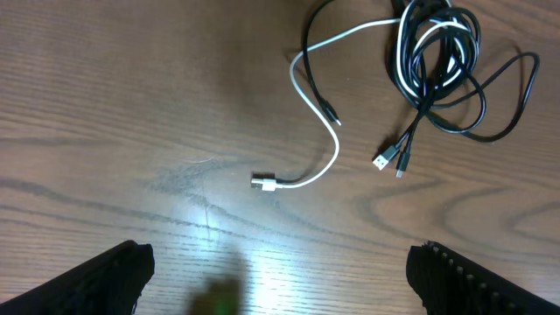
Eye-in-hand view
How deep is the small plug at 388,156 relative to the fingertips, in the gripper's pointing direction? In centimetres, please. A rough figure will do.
21 centimetres
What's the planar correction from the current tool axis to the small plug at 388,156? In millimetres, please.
Right: 116 millimetres; down: 63 millimetres
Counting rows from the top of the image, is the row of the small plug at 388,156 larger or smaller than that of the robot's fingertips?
Smaller
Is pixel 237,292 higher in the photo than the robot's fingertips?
No
